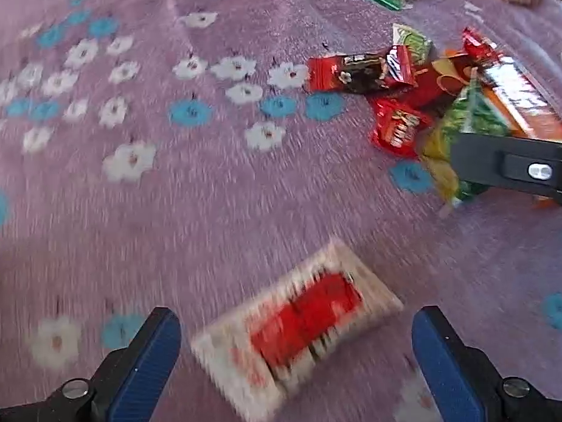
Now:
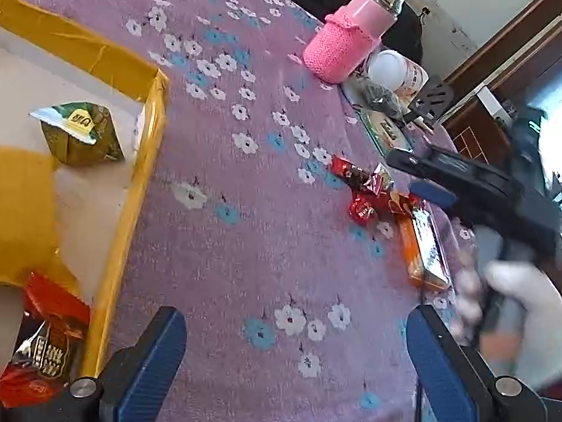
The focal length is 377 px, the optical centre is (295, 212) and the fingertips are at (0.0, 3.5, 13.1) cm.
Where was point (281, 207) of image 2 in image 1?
[228, 239]
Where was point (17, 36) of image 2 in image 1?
out of view
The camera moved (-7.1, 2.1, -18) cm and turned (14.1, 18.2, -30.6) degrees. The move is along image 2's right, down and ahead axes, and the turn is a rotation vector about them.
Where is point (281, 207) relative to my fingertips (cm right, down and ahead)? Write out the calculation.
In image 1: (228, 239)
Lens distortion: small
Corrected for the turn = (228, 239) rotated by (-14.1, -18.2, 30.6) degrees = (60, 261)
Disparity in x = 60 - 281 = -221 px
Pixels from centre = 60 - 295 = -235 px
Depth = (focal length * move right - pixels from centre * move ahead) / disparity = (377 * (-7.1) - (-235) * (-18)) / (-221) = (-2676.7 - 4230) / (-221) = -6906.7 / (-221) = 31.3 cm
Right of the camera = (x - centre x) * depth / focal length = (281 - 295) * 31.3 / 377 = -1.2 cm
Down from the camera = (y - centre y) * depth / focal length = (207 - 212) * 31.3 / 377 = -0.4 cm
Offset = (right, down, depth) - fingertips = (-1.2, -0.4, 31.3) - (0.0, 3.5, 13.1) = (-1.2, -3.9, 18.2) cm
Would closing now pinch that exact spot? no
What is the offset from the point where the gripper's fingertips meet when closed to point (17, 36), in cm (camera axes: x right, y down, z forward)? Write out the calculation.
In image 1: out of view, so can't triangulate
Estimated depth: about 19.6 cm
Right of the camera: about -20.3 cm
Down from the camera: about -12.8 cm
Offset = (right, down, depth) - fingertips = (-20.3, -12.8, 19.6) - (0.0, 3.5, 13.1) = (-20.3, -16.3, 6.5) cm
Would closing now pinch that exact spot? no
